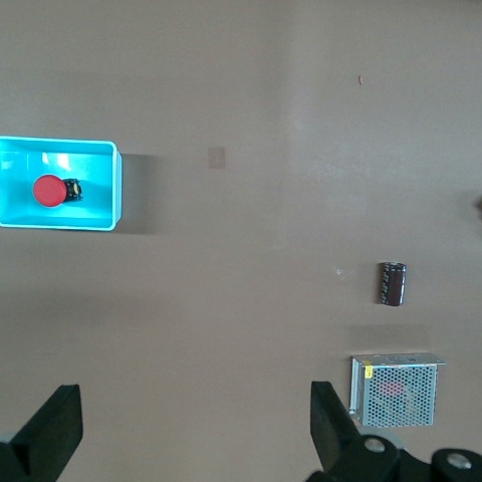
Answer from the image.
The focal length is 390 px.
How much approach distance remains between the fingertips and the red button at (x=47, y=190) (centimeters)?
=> About 30.5cm
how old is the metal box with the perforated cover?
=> The photo doesn't show how old it is.
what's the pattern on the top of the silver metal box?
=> It's covered in a grid of small holes.
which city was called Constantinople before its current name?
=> Istanbul
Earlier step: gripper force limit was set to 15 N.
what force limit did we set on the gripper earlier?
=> It was set to 15 N.
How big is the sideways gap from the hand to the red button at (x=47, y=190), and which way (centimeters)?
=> Left 19.8cm
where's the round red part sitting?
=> It's inside the blue tray on the left.
